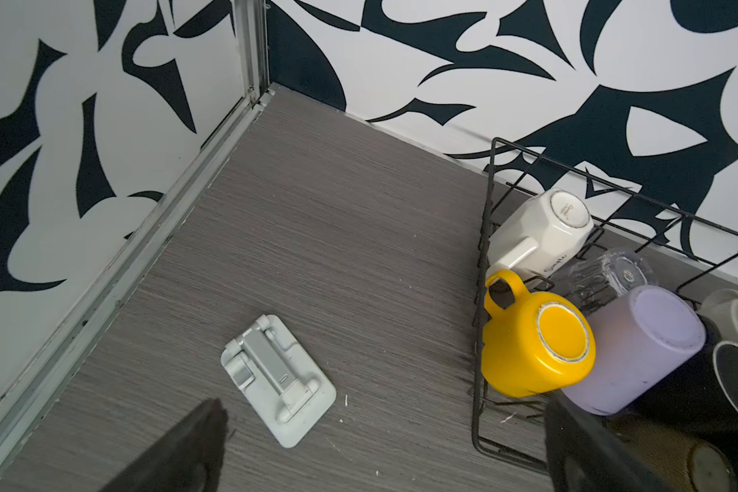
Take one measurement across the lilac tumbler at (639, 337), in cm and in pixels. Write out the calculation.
Actual span ~ 14.4 cm
Endpoints: (564, 393), (685, 303)
Apparent span = sqrt((685 - 564)**2 + (393 - 303)**2) = 151 px
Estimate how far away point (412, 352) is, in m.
0.385
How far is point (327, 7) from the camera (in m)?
0.460
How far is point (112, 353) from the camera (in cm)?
31.4
